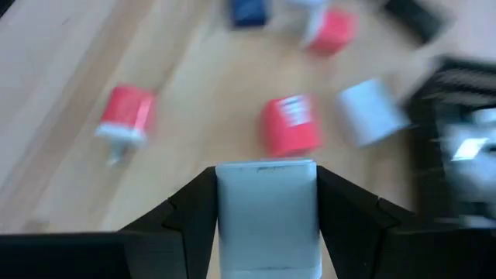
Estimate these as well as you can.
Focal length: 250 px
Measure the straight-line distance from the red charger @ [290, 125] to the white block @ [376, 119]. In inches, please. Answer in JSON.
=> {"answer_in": 3.0}
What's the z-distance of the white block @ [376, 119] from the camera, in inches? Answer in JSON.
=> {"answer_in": 7.7}
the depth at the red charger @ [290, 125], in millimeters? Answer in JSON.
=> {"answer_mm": 174}
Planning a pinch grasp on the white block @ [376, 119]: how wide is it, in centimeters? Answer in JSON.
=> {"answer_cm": 4.0}
